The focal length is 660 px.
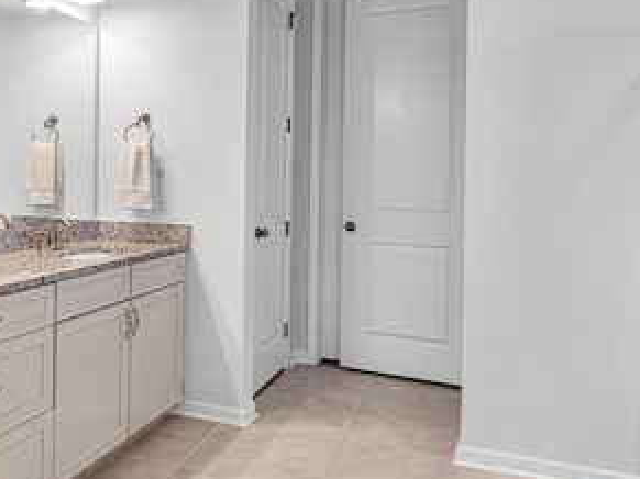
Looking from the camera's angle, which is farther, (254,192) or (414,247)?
(414,247)

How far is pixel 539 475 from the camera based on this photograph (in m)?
2.86

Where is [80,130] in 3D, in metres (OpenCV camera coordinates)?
(-1.18, -0.54, 3.10)

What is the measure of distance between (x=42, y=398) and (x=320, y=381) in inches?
77.0

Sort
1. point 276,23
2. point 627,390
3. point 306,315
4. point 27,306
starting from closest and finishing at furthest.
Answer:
point 27,306, point 627,390, point 276,23, point 306,315

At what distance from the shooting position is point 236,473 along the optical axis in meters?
2.68

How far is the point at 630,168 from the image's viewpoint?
2.70 m

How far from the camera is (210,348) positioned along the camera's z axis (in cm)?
320

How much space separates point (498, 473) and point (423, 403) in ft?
2.49

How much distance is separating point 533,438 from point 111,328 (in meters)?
1.74

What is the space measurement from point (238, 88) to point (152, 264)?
2.98ft

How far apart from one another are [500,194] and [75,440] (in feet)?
6.24

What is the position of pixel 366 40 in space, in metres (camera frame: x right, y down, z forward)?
(0.25, -1.14, 3.81)

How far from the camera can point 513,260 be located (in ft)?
9.32

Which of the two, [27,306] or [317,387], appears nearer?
[27,306]

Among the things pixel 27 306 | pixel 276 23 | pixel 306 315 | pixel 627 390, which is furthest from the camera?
pixel 306 315

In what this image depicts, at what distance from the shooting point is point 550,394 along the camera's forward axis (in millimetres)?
2848

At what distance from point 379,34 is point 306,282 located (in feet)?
4.98

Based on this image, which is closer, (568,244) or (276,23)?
(568,244)

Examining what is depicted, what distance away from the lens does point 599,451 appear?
9.21 feet

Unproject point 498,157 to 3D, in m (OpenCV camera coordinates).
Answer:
(0.70, -0.34, 2.81)

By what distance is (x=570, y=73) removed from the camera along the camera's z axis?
8.87 ft

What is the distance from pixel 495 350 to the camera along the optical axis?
9.50 feet
